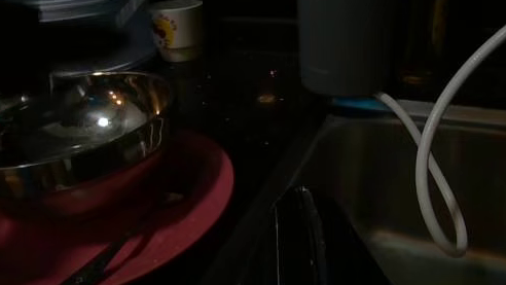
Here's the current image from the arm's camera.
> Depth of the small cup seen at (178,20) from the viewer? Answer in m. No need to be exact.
Close to 0.61 meters.
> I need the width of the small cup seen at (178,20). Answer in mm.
About 75 millimeters, judging by the image.
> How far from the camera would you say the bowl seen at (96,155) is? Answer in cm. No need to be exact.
Maybe 26 centimeters.
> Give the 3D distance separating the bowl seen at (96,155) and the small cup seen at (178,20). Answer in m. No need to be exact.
It's about 0.40 meters.
